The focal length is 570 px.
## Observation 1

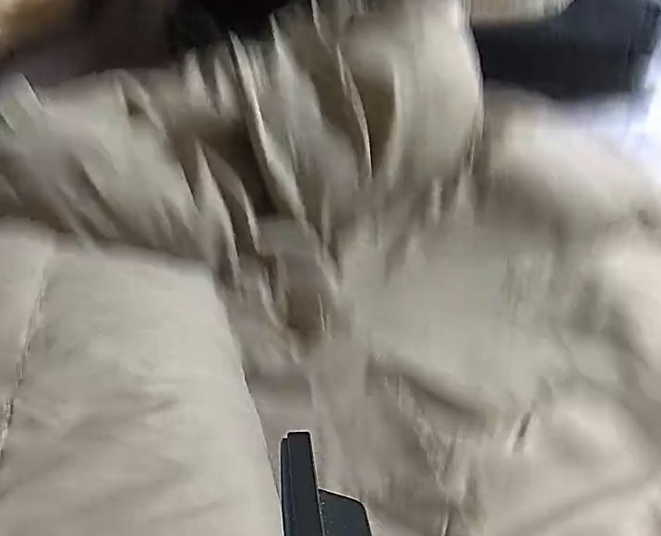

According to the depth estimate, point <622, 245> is 0.264 m from the camera.
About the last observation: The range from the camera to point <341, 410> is 0.205 m.
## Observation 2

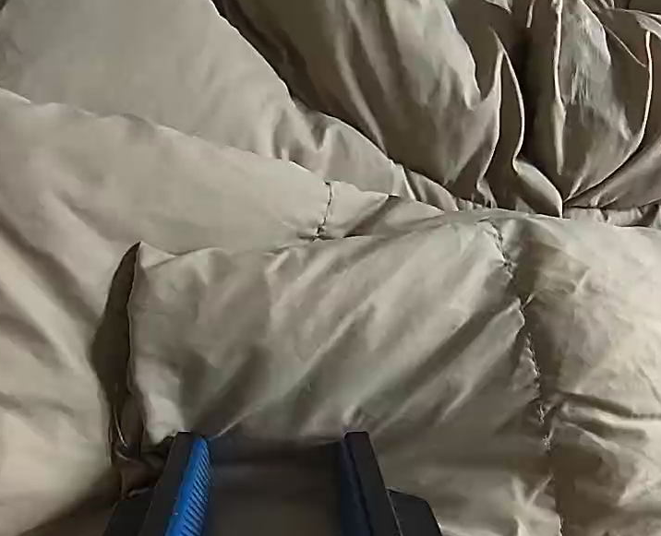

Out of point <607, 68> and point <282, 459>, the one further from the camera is point <607, 68>.
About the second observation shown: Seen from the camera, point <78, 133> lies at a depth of 0.107 m.
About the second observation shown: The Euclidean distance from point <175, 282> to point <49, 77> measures 0.060 m.
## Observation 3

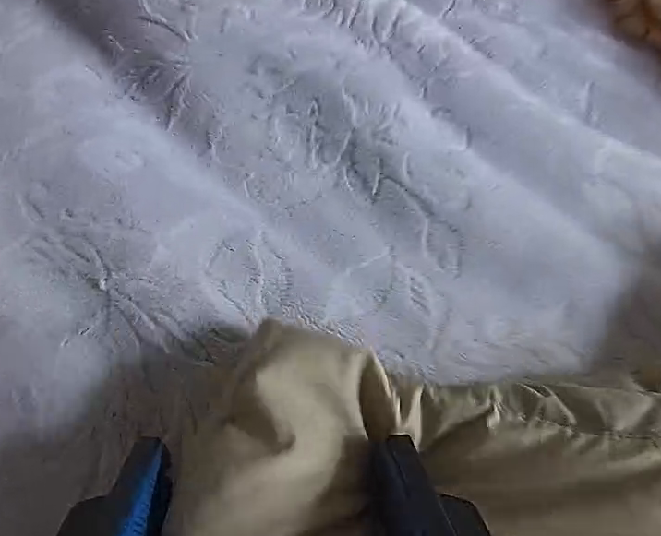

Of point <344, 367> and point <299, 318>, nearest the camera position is point <344, 367>.
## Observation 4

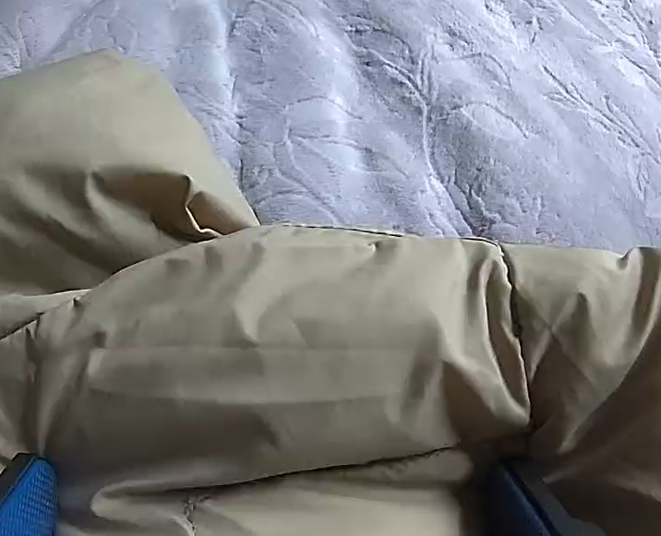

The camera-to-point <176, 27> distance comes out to 0.273 m.
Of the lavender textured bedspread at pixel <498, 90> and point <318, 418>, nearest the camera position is point <318, 418>.
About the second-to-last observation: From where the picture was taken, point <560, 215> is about 0.196 m away.
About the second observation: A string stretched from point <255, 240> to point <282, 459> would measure 0.045 m.
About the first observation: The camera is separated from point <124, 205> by 0.198 m.
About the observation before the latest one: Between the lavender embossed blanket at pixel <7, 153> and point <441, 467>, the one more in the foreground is point <441, 467>.
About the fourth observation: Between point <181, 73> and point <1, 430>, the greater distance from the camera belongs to point <181, 73>.
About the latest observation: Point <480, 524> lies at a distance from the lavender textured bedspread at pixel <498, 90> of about 0.230 m.
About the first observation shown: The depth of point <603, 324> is 0.239 m.
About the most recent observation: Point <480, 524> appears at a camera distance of 0.114 m.
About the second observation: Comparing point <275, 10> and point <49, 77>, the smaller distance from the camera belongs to point <49, 77>.
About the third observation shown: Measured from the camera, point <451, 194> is 0.187 m away.
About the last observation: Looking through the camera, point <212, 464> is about 0.106 m away.
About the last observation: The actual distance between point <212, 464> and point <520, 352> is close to 0.067 m.
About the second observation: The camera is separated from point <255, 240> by 0.118 m.
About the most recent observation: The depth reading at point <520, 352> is 0.115 m.
